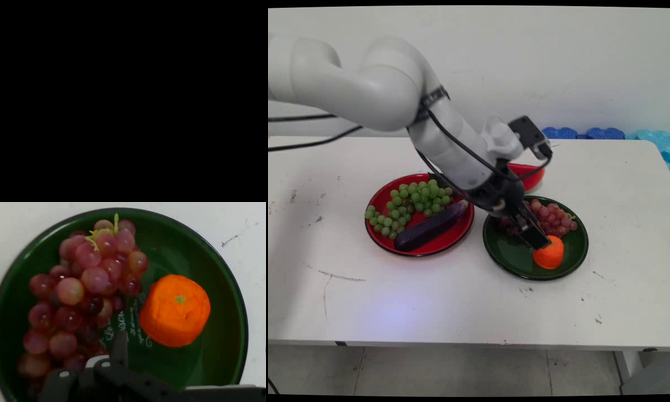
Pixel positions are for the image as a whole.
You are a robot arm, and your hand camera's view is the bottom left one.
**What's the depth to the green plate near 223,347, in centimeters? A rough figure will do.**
Around 29 cm

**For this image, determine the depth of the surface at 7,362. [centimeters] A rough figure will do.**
Around 27 cm

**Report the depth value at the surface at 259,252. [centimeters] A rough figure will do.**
Around 33 cm

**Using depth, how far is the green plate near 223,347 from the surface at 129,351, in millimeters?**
Around 87 mm

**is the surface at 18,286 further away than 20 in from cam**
No

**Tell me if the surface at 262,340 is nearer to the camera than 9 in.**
No

